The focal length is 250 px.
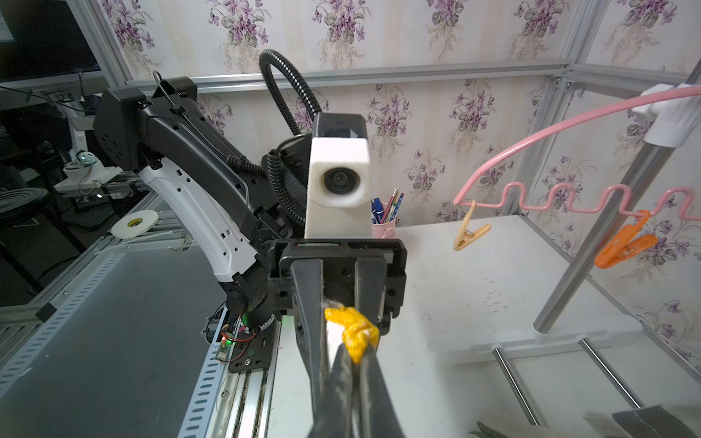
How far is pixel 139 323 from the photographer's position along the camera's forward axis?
1.692ft

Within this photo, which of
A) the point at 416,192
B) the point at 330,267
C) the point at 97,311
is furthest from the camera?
the point at 416,192

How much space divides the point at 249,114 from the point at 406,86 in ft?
1.293

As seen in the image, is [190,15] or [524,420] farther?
[190,15]

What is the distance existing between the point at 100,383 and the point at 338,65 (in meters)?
0.738

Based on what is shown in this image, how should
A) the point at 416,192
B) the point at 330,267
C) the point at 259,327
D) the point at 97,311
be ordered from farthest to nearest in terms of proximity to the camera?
1. the point at 416,192
2. the point at 97,311
3. the point at 259,327
4. the point at 330,267

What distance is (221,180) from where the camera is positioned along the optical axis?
0.277m

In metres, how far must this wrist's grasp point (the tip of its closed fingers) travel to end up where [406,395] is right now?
0.387

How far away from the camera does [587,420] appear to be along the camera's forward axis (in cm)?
37.0

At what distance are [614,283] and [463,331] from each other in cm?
39.3

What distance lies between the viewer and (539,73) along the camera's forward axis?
59.5 centimetres

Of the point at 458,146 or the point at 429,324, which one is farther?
the point at 458,146

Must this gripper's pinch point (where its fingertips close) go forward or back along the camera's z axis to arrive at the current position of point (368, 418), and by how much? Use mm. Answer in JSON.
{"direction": "back", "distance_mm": 33}

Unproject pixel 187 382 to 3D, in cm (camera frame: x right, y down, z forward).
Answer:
(-28.6, 26.6, 42.4)

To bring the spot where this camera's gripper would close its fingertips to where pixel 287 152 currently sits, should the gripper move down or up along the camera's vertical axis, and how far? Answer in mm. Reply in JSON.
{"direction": "up", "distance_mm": 110}

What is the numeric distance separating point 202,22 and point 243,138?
22.7 centimetres

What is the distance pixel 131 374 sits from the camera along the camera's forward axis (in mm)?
438

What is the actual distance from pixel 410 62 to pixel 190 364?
74.9 cm

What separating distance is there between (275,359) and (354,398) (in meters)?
0.451

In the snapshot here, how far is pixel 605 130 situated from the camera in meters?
0.563

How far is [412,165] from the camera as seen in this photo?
2.398 ft

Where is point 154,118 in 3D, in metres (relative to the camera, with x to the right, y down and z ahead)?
(-0.221, -0.102, 0.273)

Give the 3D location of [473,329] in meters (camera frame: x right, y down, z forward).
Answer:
(0.239, 0.206, 0.488)

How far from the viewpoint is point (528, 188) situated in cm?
77.1

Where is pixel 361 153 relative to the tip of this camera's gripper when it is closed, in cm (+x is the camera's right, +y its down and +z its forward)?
(0.5, -9.1, 7.3)

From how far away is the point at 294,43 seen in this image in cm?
54.0

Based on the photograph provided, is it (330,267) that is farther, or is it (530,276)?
(530,276)
